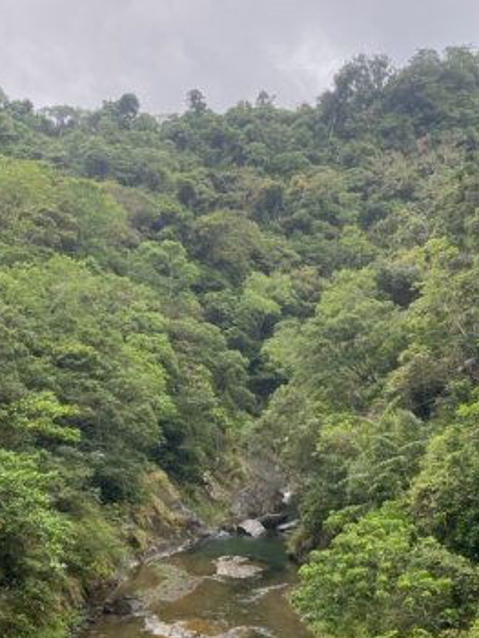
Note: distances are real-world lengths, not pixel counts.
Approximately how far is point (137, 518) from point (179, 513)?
6.43 meters

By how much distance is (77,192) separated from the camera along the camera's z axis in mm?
68188

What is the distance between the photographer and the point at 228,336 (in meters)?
68.0

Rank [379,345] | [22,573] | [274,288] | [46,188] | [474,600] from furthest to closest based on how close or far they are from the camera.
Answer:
[274,288]
[46,188]
[379,345]
[22,573]
[474,600]

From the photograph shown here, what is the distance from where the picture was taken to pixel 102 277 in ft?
176

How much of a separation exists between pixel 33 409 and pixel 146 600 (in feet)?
30.3

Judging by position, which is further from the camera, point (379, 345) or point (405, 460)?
point (379, 345)

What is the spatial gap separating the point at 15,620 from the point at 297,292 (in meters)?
59.8

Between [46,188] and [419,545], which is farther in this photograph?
[46,188]

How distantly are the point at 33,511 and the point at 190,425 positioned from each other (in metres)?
30.9

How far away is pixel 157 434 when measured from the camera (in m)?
41.4

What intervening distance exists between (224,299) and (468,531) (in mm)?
52845

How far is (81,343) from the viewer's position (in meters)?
35.4

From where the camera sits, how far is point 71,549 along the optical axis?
25780 mm

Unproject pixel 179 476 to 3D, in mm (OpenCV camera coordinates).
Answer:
(-4183, 10983, 48479)

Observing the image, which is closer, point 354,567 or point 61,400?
point 354,567

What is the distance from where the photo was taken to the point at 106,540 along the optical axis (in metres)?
27.6

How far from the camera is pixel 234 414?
59724mm

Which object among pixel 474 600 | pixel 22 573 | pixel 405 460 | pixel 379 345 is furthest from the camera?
pixel 379 345

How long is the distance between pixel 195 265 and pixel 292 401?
3420 centimetres

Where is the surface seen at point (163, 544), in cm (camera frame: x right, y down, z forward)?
(-425, 1255, 3844)

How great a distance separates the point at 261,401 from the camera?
66.4 meters

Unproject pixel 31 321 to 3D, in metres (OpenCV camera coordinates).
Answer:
(-9.71, 0.13, 32.61)
